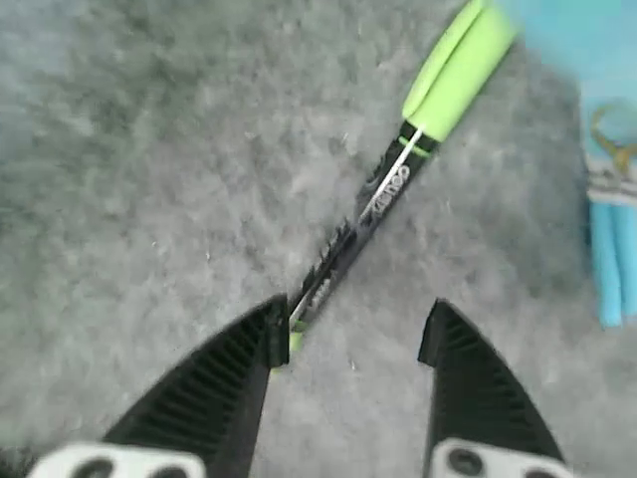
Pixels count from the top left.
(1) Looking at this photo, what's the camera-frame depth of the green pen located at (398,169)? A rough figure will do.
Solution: 5 in.
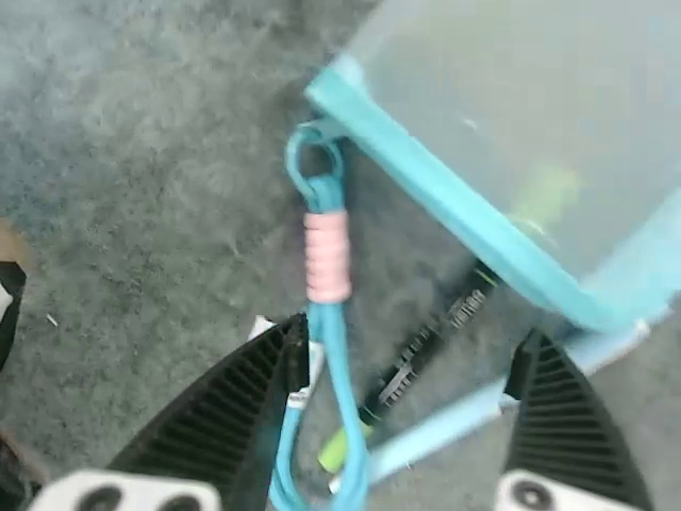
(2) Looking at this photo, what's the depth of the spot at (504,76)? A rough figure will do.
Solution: 6 in.
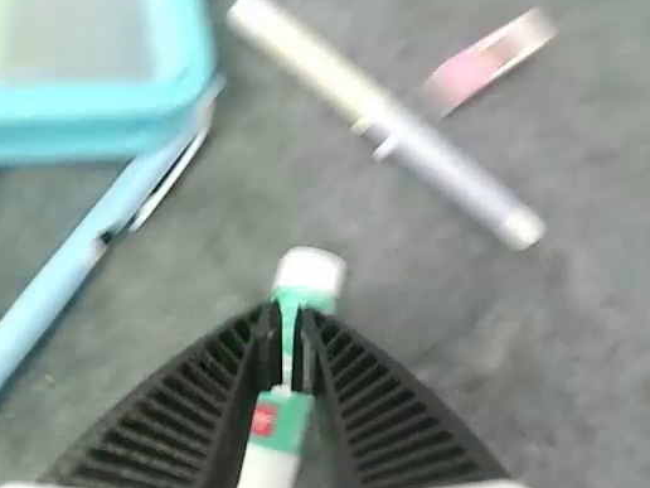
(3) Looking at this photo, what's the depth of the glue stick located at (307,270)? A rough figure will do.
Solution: 7 in.
